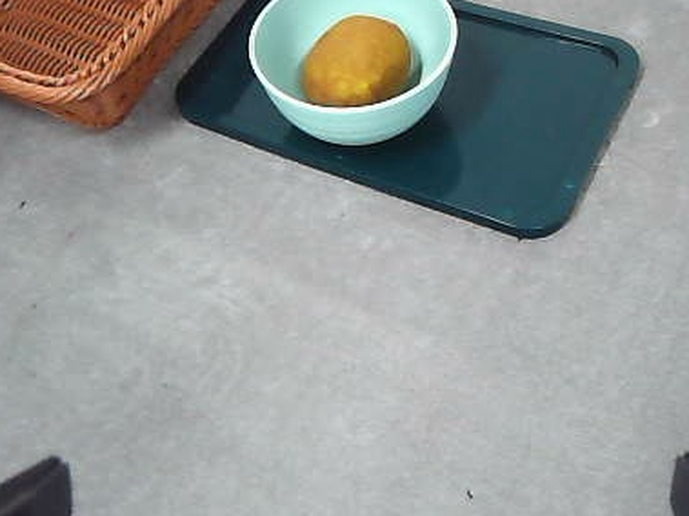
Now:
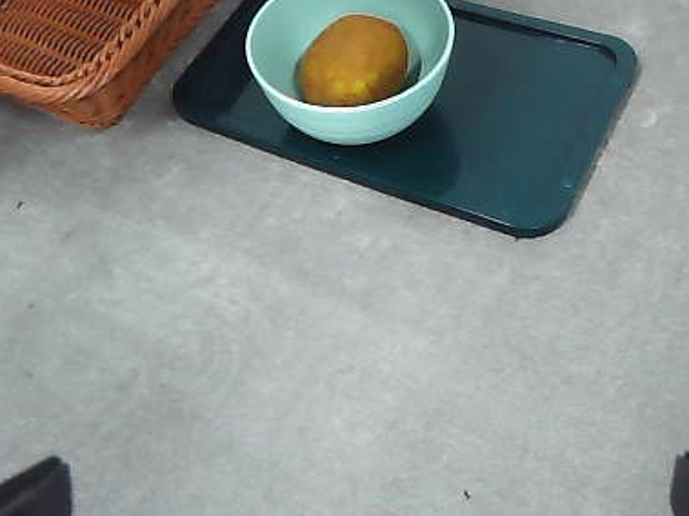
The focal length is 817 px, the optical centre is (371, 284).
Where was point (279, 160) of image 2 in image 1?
[281, 161]
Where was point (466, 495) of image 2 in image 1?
[468, 495]
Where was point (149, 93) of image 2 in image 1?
[152, 93]
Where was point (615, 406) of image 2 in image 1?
[617, 406]
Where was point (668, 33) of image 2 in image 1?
[669, 34]
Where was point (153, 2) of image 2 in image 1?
[156, 3]
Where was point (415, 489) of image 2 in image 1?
[417, 489]
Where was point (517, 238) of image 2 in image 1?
[519, 239]
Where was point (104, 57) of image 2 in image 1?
[107, 57]
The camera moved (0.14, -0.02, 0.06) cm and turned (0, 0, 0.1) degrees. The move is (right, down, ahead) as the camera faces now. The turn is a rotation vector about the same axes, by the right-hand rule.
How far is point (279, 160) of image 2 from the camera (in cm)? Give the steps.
In image 1: (281, 161)
Lens distortion: small
Corrected for the turn = (281, 161) rotated by (0, 0, -0.1) degrees = (281, 161)
Disparity in x = 281 - 279 = 2 px, too small to triangulate
Estimated depth ≈ 50.3 cm
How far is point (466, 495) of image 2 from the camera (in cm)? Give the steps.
In image 1: (468, 495)
Lens distortion: small
Corrected for the turn = (468, 495) rotated by (0, 0, -0.1) degrees = (468, 495)
Disparity in x = 468 - 466 = 2 px, too small to triangulate
Estimated depth ≈ 38.3 cm
